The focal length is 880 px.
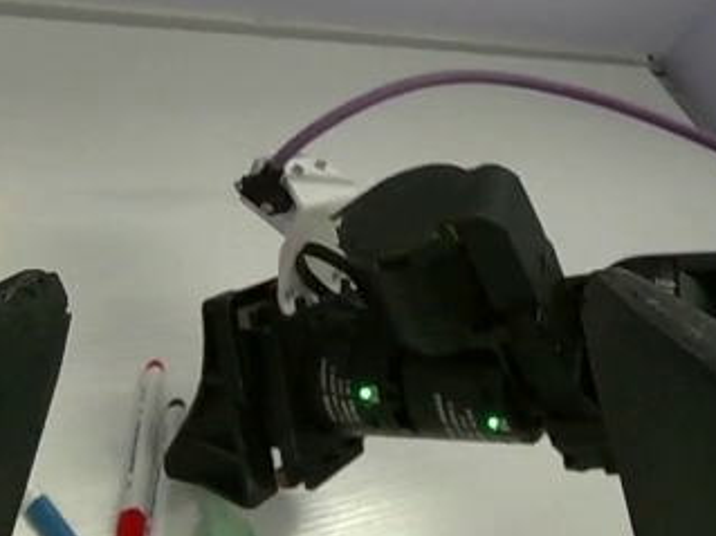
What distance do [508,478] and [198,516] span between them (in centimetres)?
20.3

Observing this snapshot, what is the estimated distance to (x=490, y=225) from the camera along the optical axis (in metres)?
0.30

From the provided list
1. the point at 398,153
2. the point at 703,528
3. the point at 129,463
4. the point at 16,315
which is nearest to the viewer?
the point at 703,528

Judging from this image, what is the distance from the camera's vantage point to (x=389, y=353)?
36.2cm

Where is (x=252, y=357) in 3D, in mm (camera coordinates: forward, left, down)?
(400, 47, 40)

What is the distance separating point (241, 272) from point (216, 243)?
28 millimetres

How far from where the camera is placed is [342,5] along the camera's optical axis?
0.85 metres

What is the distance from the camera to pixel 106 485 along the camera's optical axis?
18.50 inches

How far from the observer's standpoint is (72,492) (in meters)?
0.46

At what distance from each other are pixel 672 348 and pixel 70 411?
1.410ft

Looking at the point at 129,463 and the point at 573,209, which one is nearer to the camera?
the point at 129,463

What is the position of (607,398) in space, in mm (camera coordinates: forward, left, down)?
(142, -40, 21)

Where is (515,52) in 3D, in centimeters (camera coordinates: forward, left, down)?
(94.6, -17.2, -23.6)

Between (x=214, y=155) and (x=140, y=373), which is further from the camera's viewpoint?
(x=214, y=155)

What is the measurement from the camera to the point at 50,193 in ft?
1.89

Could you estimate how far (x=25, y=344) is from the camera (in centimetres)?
13.5

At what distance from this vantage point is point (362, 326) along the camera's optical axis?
1.210ft

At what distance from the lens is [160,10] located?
766mm

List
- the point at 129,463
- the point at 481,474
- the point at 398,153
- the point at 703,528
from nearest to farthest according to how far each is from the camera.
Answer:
the point at 703,528 < the point at 129,463 < the point at 481,474 < the point at 398,153

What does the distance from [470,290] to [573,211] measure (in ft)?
1.63

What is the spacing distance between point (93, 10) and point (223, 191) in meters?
0.23

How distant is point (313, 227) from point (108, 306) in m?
0.21
